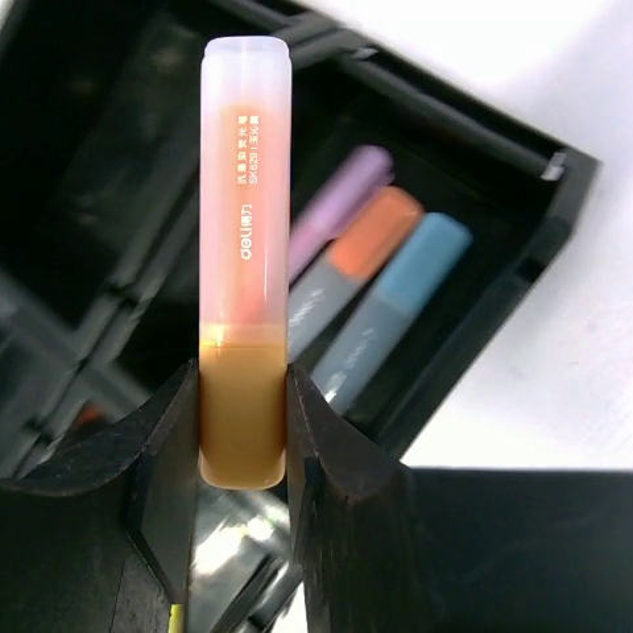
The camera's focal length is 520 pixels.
The span of the orange marker @ column 244, row 263 from edge to edge is 2.3 centimetres.
Measured end to end, the orange marker @ column 244, row 263 is approximately 11.9 centimetres.
Relative to the camera, the orange marker @ column 244, row 263 sits at a depth of 13.6 centimetres.
